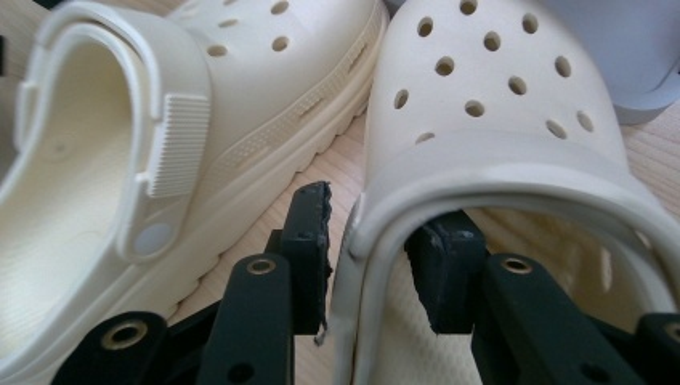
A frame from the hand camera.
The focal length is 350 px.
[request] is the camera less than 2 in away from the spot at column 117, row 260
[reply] no
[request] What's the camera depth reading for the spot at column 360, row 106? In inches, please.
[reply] 7.7
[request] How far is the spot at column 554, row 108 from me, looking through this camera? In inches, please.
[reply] 3.8
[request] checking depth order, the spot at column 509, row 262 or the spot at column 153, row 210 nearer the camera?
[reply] spot at column 509, row 262
